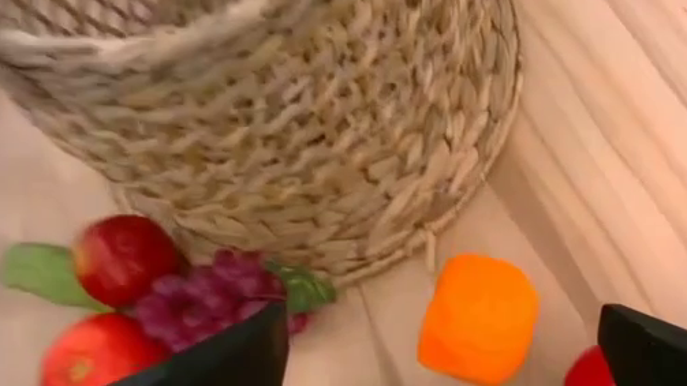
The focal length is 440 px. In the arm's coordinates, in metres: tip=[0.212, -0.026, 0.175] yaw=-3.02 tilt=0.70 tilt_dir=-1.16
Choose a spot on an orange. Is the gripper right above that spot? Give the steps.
Orange: pixel (481, 317)
Spot straight below the gripper: (487, 351)
Offset right in the image ≈ -0.001 m
Offset up in the image ≈ 0.017 m
Image right, in the arm's axes = (cos(yaw), sin(yaw)) = (cos(-3.02), sin(-3.02)) = (-0.993, -0.121)
Image up, in the arm's axes = (-sin(yaw), cos(yaw)) = (0.121, -0.993)
Move = offset right × image right + offset up × image up = -0.001 × (-0.993, -0.121) + 0.017 × (0.121, -0.993) = (0.003, -0.017) m
New position = tip + move = (0.212, -0.026) + (0.003, -0.017) = (0.215, -0.043) m
Length of the move = √(0.003² + (-0.017)²) = 0.017 m
Lined up (within 0.02 m)? 0.017 < 0.02, so yes
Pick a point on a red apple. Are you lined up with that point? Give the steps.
Red apple: pixel (126, 254)
Spot straight below the gripper: (487, 351)
Offset right in the image ≈ -0.232 m
Offset up in the image ≈ 0.066 m
Image right, in the arm's axes = (cos(yaw), sin(yaw)) = (cos(-3.02), sin(-3.02)) = (-0.993, -0.121)
Image up, in the arm's axes = (-sin(yaw), cos(yaw)) = (0.121, -0.993)
Move = offset right × image right + offset up × image up = -0.232 × (-0.993, -0.121) + 0.066 × (0.121, -0.993) = (0.238, -0.037) m
New position = tip + move = (0.212, -0.026) + (0.238, -0.037) = (0.450, -0.063) m
Length of the move = √(0.238² + (-0.037)²) = 0.241 m
Lined up (within 0.02 m)? 0.241 ≥ 0.02, so no
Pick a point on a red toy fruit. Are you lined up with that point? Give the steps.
Red toy fruit: pixel (104, 349)
Spot straight below the gripper: (487, 351)
Offset right in the image ≈ -0.239 m
Offset up in the image ≈ 0.004 m
Image right, in the arm's axes = (cos(yaw), sin(yaw)) = (cos(-3.02), sin(-3.02)) = (-0.993, -0.121)
Image up, in the arm's axes = (-sin(yaw), cos(yaw)) = (0.121, -0.993)
Move = offset right × image right + offset up × image up = -0.239 × (-0.993, -0.121) + 0.004 × (0.121, -0.993) = (0.238, 0.025) m
New position = tip + move = (0.212, -0.026) + (0.238, 0.025) = (0.450, -0.001) m
Length of the move = √(0.238² + 0.025²) = 0.239 m
Lined up (within 0.02 m)? 0.239 ≥ 0.02, so no
